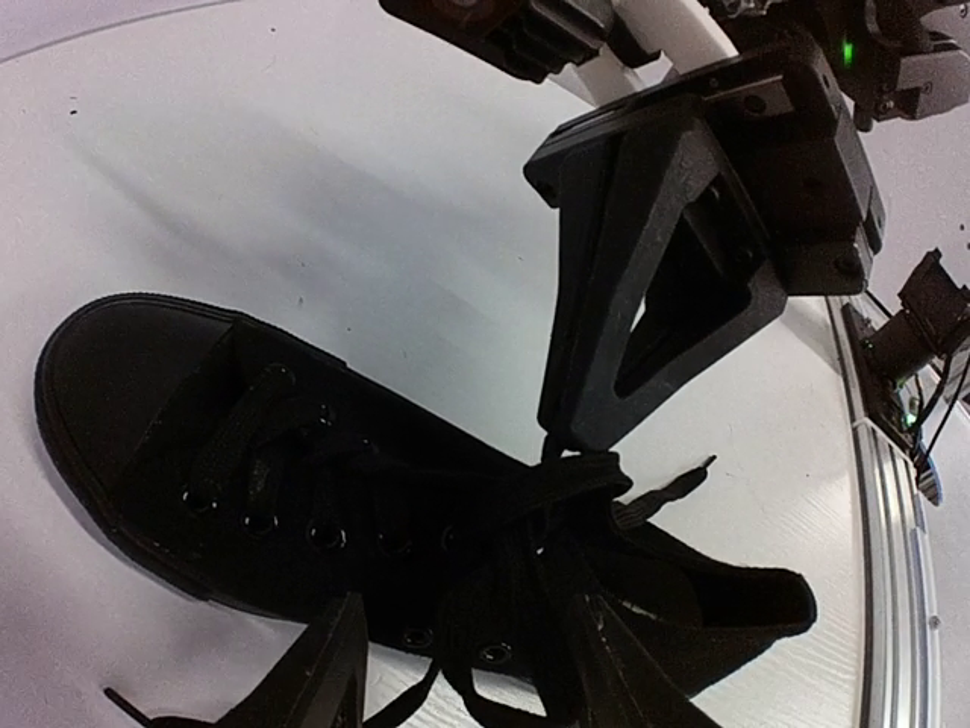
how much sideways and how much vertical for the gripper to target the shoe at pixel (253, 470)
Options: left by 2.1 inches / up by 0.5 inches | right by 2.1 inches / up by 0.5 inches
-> left by 2.1 inches / up by 0.5 inches
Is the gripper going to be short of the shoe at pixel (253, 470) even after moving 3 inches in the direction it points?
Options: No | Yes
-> No
